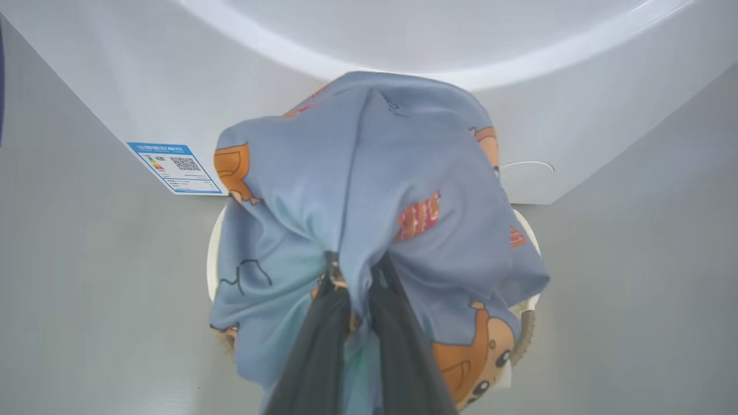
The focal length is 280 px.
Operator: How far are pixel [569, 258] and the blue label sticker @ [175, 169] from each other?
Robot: Close to 514 millimetres.
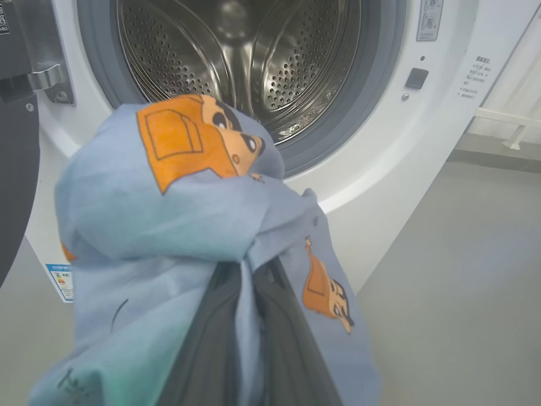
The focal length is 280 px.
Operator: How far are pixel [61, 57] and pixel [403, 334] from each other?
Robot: Close to 658 millimetres.
